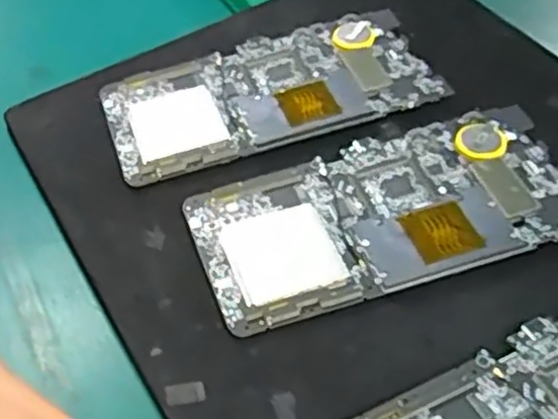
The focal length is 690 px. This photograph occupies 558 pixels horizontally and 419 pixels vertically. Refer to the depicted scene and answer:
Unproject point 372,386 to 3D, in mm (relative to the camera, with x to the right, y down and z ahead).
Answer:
(33, 65, 261)

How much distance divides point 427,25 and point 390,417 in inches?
8.34

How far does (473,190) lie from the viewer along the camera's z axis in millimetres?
308

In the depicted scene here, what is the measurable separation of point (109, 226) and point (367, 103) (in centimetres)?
13.3

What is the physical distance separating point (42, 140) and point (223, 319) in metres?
0.139

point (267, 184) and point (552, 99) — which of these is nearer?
point (267, 184)

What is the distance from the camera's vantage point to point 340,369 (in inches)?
10.48

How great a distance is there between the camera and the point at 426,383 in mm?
258

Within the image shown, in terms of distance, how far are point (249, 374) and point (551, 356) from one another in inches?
4.16

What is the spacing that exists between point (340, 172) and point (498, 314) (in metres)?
0.088

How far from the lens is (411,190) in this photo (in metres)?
0.311

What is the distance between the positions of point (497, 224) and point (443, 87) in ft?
0.270

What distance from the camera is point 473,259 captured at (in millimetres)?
289

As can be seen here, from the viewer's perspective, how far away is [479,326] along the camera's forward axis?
0.274 m

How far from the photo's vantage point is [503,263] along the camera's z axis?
289 mm

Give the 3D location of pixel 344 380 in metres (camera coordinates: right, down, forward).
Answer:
(0.023, 0.063, 0.263)

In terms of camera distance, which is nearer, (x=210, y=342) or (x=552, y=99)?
(x=210, y=342)

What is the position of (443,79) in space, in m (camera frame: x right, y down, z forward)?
(0.074, -0.060, 0.353)

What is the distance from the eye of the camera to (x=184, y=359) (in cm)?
26.5

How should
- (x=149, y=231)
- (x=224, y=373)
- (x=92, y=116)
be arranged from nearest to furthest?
1. (x=224, y=373)
2. (x=149, y=231)
3. (x=92, y=116)

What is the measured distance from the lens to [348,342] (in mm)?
273

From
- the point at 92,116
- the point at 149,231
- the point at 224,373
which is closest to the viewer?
the point at 224,373

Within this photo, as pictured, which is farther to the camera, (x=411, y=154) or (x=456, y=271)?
(x=411, y=154)
